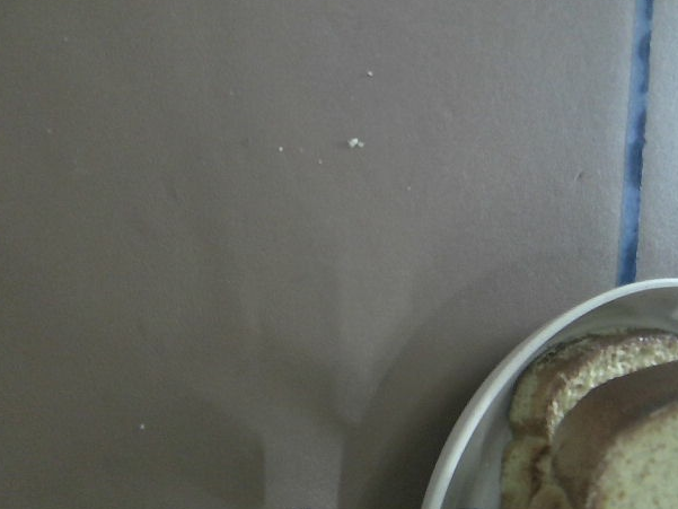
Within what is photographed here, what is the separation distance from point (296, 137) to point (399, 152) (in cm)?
3.7

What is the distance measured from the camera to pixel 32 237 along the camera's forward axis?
14.6 cm

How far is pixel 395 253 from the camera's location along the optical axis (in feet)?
0.596

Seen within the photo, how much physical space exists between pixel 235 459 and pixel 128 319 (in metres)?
0.055

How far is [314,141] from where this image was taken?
0.172 meters

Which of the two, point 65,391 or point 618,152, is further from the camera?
point 618,152

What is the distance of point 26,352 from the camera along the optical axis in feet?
0.480

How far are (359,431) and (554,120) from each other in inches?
5.45

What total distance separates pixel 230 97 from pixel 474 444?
0.456 feet

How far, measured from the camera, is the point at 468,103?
0.190 meters

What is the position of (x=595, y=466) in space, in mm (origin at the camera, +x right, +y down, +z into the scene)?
(70, 58, 142)

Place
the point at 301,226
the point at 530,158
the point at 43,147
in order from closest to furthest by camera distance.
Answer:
the point at 43,147 < the point at 301,226 < the point at 530,158

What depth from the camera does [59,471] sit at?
15.0 centimetres

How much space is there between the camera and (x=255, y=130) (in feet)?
0.542

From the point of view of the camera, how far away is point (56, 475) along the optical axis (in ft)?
0.490

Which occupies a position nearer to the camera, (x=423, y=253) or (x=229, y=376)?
(x=229, y=376)

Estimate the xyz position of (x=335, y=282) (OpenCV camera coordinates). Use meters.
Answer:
(-0.001, 0.009, 0.175)

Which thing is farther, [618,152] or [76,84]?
[618,152]

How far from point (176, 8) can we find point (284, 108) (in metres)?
0.042

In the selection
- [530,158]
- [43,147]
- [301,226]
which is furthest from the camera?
[530,158]

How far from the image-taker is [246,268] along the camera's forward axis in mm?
165

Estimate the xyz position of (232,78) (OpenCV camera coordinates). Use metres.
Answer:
(-0.033, -0.054, 0.163)

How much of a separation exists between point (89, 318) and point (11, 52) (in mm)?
76
